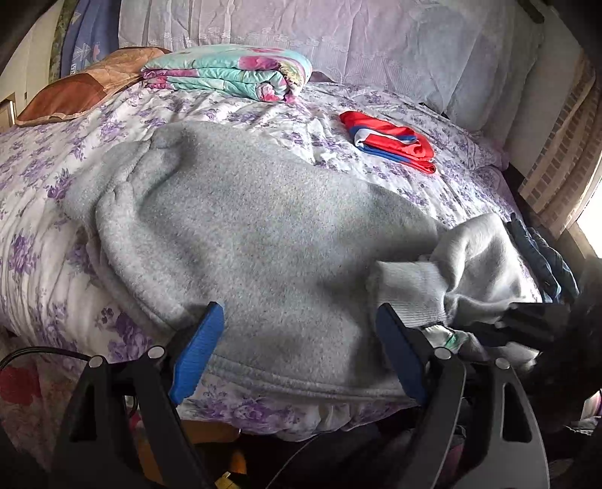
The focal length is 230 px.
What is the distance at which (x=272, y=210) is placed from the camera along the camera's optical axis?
0.160 metres

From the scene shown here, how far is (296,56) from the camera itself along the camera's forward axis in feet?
1.888

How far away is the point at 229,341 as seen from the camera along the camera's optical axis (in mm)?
109

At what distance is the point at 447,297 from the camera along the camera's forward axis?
0.502ft

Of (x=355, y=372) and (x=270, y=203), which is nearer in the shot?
(x=355, y=372)

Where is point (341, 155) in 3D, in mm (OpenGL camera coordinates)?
(72, 157, -370)

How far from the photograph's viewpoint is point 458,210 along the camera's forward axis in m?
0.387

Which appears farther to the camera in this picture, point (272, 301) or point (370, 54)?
point (370, 54)

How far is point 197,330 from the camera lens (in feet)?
0.276

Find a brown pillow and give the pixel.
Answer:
[75, 90]

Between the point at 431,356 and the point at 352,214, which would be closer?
the point at 431,356

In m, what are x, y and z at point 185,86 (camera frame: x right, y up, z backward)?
(-0.284, 0.403, -0.422)

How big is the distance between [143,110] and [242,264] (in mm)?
411

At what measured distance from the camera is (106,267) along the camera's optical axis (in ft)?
0.328

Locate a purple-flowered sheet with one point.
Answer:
(45, 158)

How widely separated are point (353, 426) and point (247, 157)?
0.241m

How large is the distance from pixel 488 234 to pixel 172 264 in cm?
25.3

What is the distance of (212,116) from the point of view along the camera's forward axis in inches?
11.95

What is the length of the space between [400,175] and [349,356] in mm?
378

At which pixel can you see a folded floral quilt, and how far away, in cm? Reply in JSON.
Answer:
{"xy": [230, 72], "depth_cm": 41.4}
